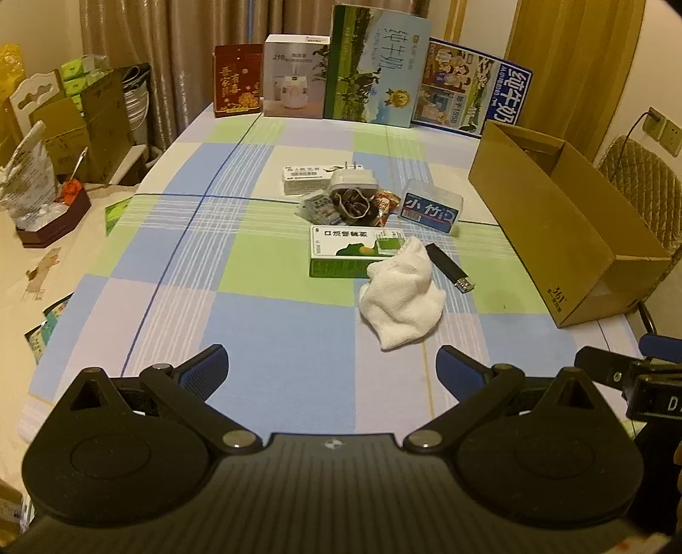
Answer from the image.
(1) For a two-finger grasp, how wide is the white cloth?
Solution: About 7.5 cm
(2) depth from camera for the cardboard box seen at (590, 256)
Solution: About 27.4 cm
